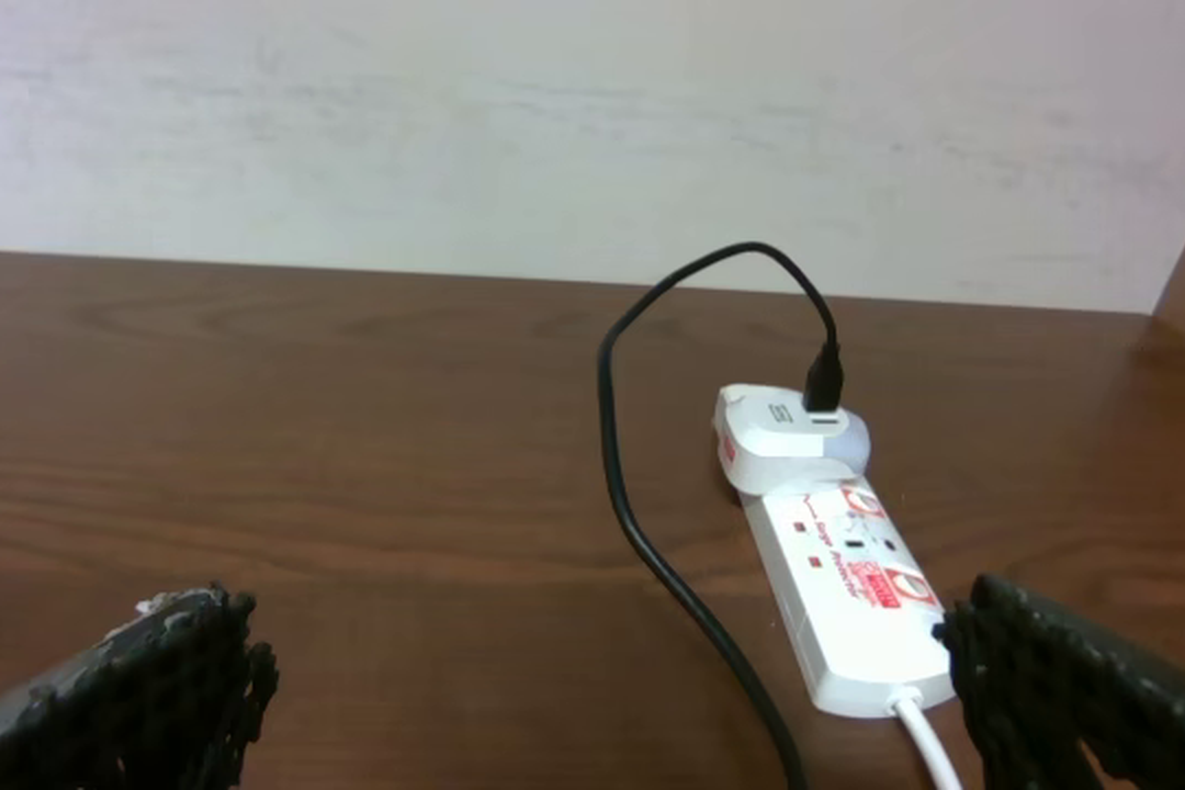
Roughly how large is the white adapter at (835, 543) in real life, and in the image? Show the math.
Physical size ≈ 15.4 cm
Edge pixels: (776, 389), (899, 711)
Size in pixels = √((899 − 776)² + (711 − 389)²) = 345 px
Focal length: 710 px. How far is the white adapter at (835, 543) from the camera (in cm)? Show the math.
Depth = focal length × physical size / size in pixels = 710 × 15.4 / 345 = 31.7 cm
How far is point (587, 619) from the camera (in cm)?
30.6
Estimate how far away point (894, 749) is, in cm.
26.2
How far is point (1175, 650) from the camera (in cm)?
31.6
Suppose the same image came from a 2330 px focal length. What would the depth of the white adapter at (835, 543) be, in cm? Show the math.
Depth = focal length × physical size / size in pixels = 2330 × 15.4 / 345 = 104.0 cm
